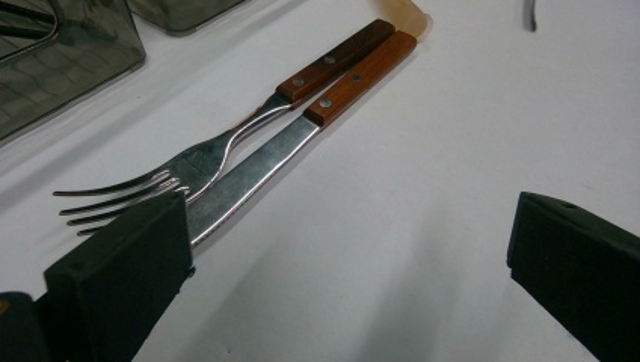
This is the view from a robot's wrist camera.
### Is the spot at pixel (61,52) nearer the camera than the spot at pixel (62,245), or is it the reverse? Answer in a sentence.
The spot at pixel (62,245) is closest.

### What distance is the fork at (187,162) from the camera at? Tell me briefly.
About 14.1 cm.

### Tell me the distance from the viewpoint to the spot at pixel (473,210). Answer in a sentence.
Its depth is about 14.3 cm.

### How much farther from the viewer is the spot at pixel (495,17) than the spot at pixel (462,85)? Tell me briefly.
by 5.4 cm

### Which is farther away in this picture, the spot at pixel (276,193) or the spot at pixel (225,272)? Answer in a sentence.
I think the spot at pixel (276,193).

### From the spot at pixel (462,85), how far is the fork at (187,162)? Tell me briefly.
Estimated: 16.0 cm.

